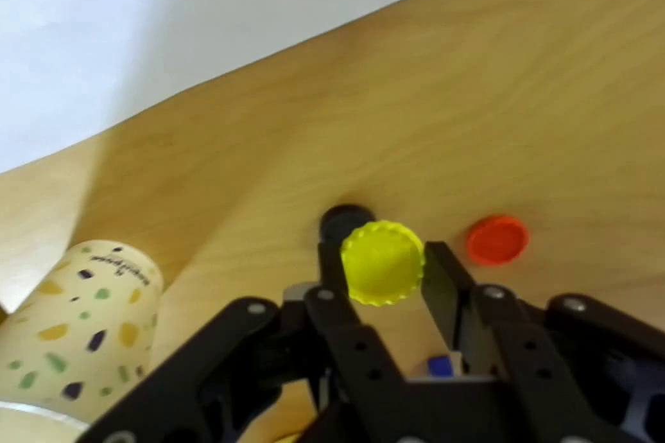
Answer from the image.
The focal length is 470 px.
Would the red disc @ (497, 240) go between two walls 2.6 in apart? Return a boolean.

true

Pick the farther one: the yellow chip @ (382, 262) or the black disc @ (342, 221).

The black disc, it's more distant.

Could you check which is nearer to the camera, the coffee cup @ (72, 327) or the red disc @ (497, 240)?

Looks like the coffee cup.

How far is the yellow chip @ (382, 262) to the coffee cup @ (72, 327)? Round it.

~6 in

